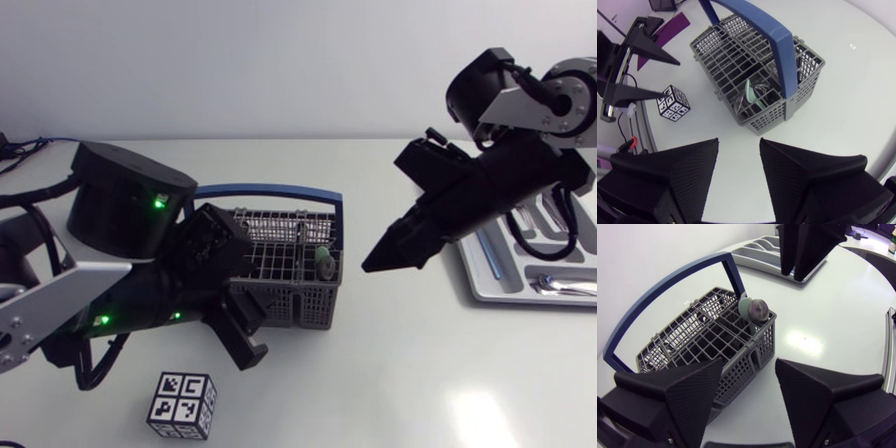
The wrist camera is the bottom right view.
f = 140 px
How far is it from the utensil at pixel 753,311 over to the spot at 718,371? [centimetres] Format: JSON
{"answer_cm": 10.5}

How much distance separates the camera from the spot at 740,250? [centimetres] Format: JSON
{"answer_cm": 55.5}

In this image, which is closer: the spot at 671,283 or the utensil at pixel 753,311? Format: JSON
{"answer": "spot at 671,283"}

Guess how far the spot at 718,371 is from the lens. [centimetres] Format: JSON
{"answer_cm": 10.2}

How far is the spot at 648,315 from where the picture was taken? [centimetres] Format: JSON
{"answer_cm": 47.5}

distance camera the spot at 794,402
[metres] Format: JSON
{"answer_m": 0.068}

